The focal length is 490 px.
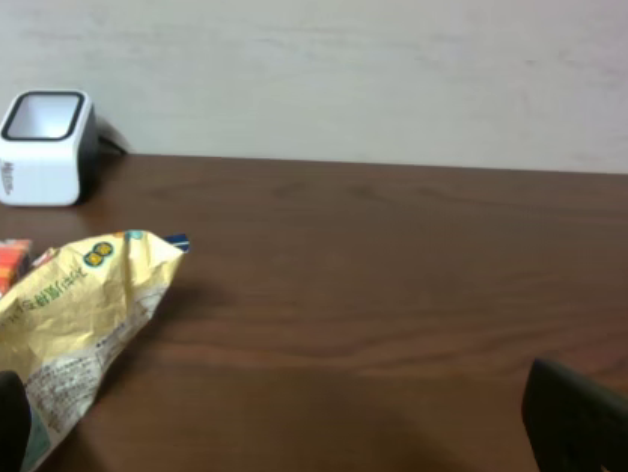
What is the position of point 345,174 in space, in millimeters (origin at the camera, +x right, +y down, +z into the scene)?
(35, -73, 581)

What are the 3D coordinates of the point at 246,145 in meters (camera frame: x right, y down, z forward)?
(-0.085, -0.112, 0.600)

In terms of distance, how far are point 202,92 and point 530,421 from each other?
1.763 feet

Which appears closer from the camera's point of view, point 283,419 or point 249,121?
point 283,419

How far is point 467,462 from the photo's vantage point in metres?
0.274

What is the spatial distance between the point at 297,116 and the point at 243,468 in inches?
16.62

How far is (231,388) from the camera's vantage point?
0.301 meters

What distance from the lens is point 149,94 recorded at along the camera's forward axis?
56.2cm

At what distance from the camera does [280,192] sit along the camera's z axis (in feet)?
1.744

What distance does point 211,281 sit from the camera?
0.390 meters

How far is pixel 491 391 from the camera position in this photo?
31.9 centimetres

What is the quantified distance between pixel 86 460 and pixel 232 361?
0.341 feet

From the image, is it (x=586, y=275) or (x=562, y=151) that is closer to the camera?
(x=586, y=275)

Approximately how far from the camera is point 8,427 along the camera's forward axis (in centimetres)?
8.0

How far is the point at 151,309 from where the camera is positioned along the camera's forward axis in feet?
0.976

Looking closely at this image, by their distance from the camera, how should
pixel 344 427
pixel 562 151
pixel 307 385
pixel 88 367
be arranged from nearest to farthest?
pixel 88 367 → pixel 344 427 → pixel 307 385 → pixel 562 151

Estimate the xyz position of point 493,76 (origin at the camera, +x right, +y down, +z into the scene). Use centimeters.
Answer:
(20.1, -18.1, 57.2)

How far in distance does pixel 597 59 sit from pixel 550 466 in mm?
597

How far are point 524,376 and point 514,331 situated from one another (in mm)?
44

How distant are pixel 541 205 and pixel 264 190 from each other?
0.972ft

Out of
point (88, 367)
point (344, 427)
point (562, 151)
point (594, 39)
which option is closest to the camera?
point (88, 367)

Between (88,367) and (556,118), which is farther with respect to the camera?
(556,118)

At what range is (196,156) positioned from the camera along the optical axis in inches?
23.76
